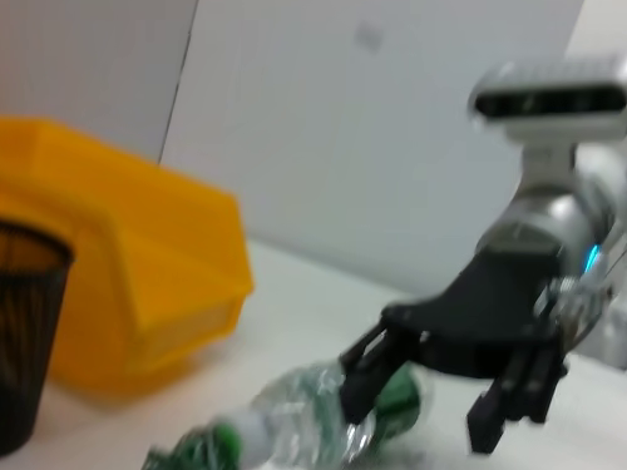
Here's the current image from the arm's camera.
(1) Measure pixel [158, 3] to pixel [350, 260], straight line. In centimetres, please. Number only.
Solution: 34.5
(2) Need depth of pixel [38, 421] from the camera. In centimetres, please. Number only.
Solution: 41.0
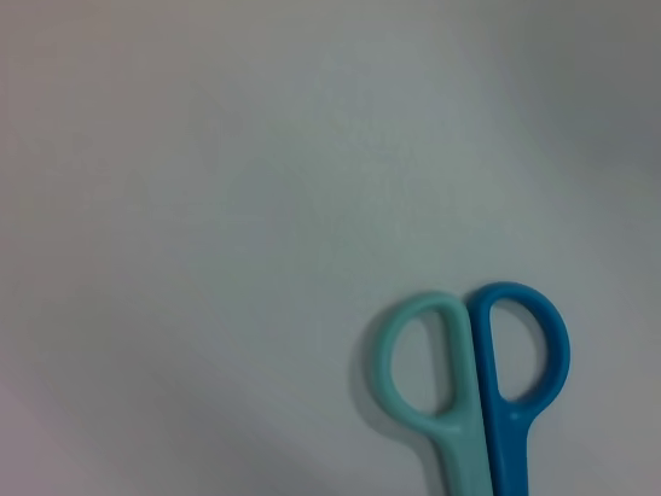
(3) Measure pixel [108, 346] to pixel [502, 97], straight line. In centimetres, please. Number only.
Solution: 12.3
(4) Need depth of pixel [239, 397] from the camera. In centimetres, please. Number only.
Solution: 18.3
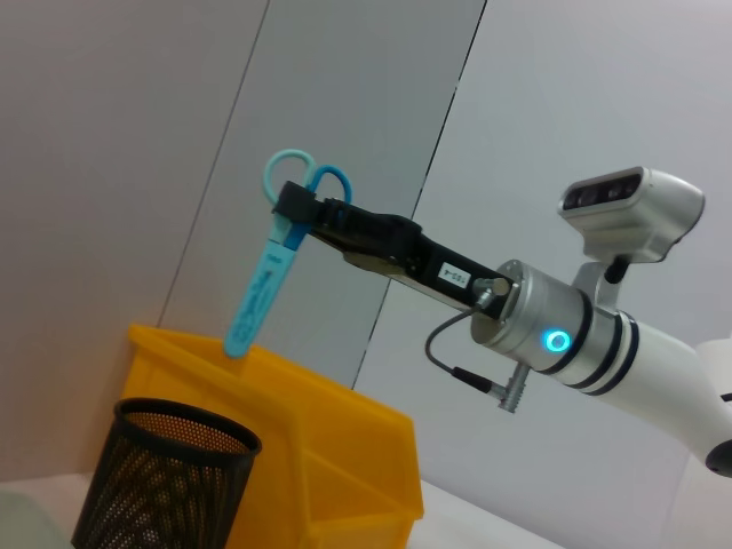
(5) Measure pixel [93, 503] to pixel [249, 452], straight line. In centimetres, please. Number only.
Solution: 8.3
(6) Need depth of pixel [93, 503] from the camera. In centimetres, please. Number only.
Solution: 36.1
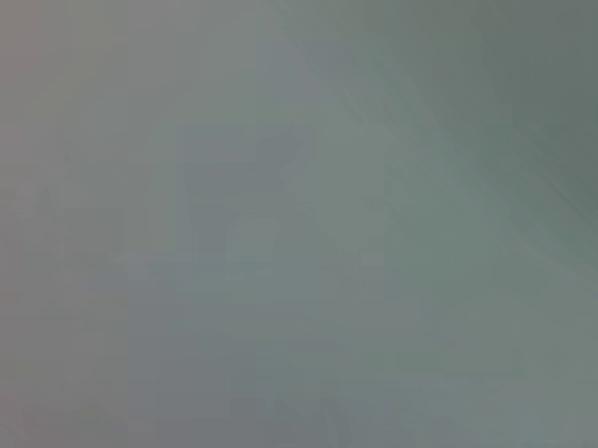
(7) Measure pixel [175, 295] to pixel [237, 59], straight line. In centimetres, please. Number only.
Solution: 4.0
(8) Need depth of pixel [271, 135] from the camera. In centimetres, please. Number only.
Solution: 19.8
